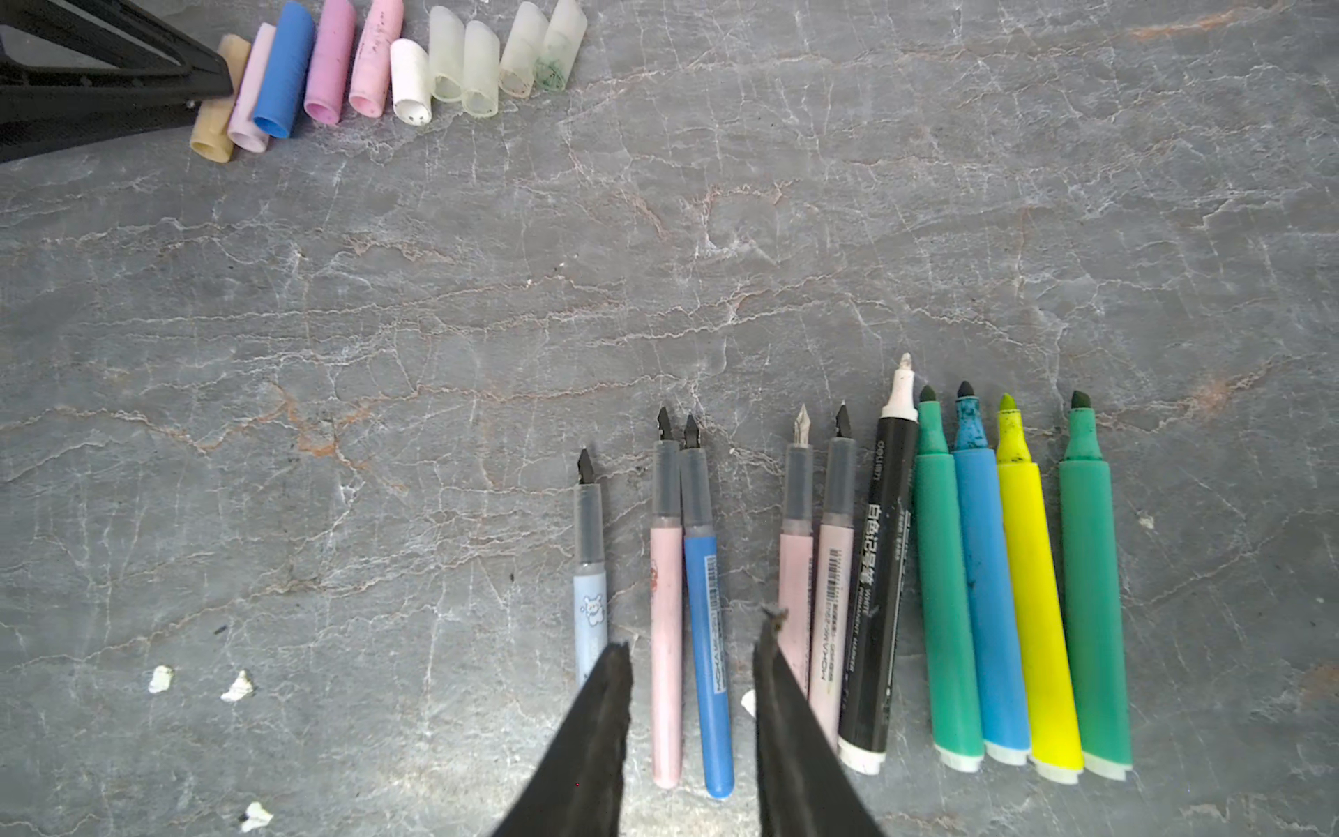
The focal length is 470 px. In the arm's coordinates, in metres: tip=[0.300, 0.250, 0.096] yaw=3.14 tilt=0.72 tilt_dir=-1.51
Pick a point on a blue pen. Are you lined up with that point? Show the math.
Blue pen: at (706, 616)
Going straight down, the gripper lands at: (694, 610)
Gap right in the picture ≈ 0.004 m
Gap up in the picture ≈ -0.002 m
Picture right, in the arm's axes = (cos(yaw), sin(yaw)) = (cos(3.14), sin(3.14)) = (-1.000, 0.002)
Picture up, in the arm's axes = (-sin(yaw), cos(yaw)) = (-0.002, -1.000)
Move = gap right × picture right + gap up × picture up = 0.004 × (-1.000, 0.002) + (-0.002) × (-0.002, -1.000) = (-0.004, 0.002) m
New position = tip + move = (0.300, 0.250) + (-0.004, 0.002) = (0.296, 0.252) m
Distance to move = √((-0.004)² + 0.002²) = 0.004 m
Lined up (within 0.02 m)? 0.004 < 0.02, so yes
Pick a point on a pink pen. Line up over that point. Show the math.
Pink pen: at (664, 616)
Going straight down, the gripper lands at: (694, 610)
Gap right in the picture ≈ -0.011 m
Gap up in the picture ≈ -0.002 m
Picture right, in the arm's axes = (cos(yaw), sin(yaw)) = (cos(3.14), sin(3.14)) = (-1.000, 0.002)
Picture up, in the arm's axes = (-sin(yaw), cos(yaw)) = (-0.002, -1.000)
Move = gap right × picture right + gap up × picture up = -0.011 × (-1.000, 0.002) + (-0.002) × (-0.002, -1.000) = (0.011, 0.002) m
New position = tip + move = (0.300, 0.250) + (0.011, 0.002) = (0.311, 0.252) m
Distance to move = √(0.011² + 0.002²) = 0.011 m
Already lined up (within 0.02 m)? 0.011 < 0.02, so yes
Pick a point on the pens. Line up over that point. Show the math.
Pens: at (881, 579)
Going straight down, the gripper lands at: (694, 610)
Gap right in the picture ≈ 0.065 m
Gap up in the picture ≈ 0.009 m
Picture right, in the arm's axes = (cos(yaw), sin(yaw)) = (cos(3.14), sin(3.14)) = (-1.000, 0.002)
Picture up, in the arm's axes = (-sin(yaw), cos(yaw)) = (-0.002, -1.000)
Move = gap right × picture right + gap up × picture up = 0.065 × (-1.000, 0.002) + 0.009 × (-0.002, -1.000) = (-0.065, -0.009) m
New position = tip + move = (0.300, 0.250) + (-0.065, -0.009) = (0.235, 0.241) m
Distance to move = √((-0.065)² + (-0.009)²) = 0.066 m
Already lined up (within 0.02 m)? 0.066 ≥ 0.02, so no
